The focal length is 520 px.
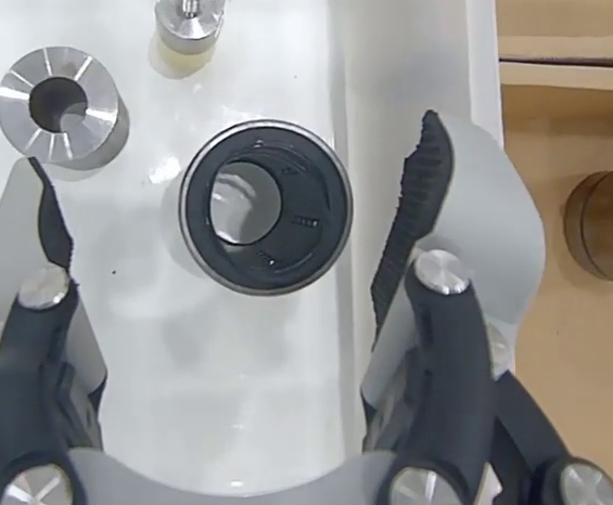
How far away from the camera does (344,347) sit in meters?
0.237

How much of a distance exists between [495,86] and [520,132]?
123mm

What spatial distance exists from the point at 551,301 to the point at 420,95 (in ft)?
0.466

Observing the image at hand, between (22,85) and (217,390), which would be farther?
(217,390)

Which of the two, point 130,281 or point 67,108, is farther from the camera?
point 130,281

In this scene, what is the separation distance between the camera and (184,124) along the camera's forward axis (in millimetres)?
211

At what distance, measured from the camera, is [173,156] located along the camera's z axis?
212 millimetres

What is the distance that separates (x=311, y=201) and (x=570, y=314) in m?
0.162

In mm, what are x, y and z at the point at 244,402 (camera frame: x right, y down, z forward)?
(-27, 62, 231)

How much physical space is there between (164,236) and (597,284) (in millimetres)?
203

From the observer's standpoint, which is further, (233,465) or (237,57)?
(233,465)

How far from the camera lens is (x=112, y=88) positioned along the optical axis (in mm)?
154

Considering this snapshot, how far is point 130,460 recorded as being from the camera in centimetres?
22.4

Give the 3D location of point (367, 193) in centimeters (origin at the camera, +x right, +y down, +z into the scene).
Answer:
(2.4, -2.5, 22.3)

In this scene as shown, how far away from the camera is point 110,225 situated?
209 mm

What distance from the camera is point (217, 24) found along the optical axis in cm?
16.7

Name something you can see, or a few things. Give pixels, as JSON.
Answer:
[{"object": "black-ringed bearing", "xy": [265, 211]}]

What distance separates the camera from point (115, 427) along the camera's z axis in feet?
0.722
